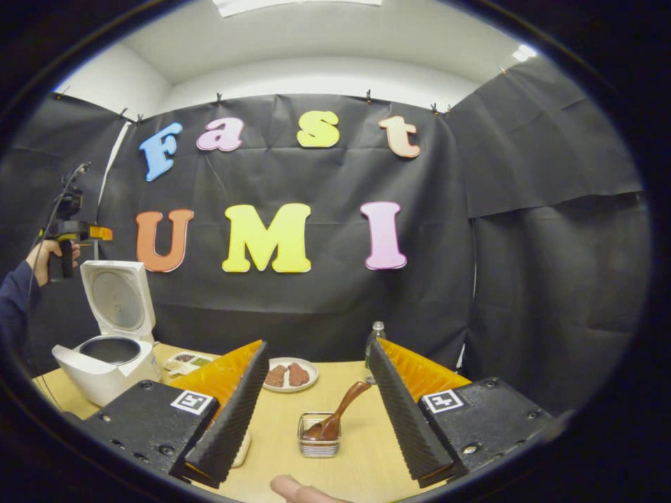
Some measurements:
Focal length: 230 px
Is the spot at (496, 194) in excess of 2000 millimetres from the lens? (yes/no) no
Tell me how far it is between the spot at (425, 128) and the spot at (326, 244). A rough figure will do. 879 millimetres
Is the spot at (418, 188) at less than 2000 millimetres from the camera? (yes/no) yes
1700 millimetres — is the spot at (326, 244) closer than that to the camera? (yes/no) yes
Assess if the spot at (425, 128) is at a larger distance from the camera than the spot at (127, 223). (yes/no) yes
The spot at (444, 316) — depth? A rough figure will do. 904 millimetres
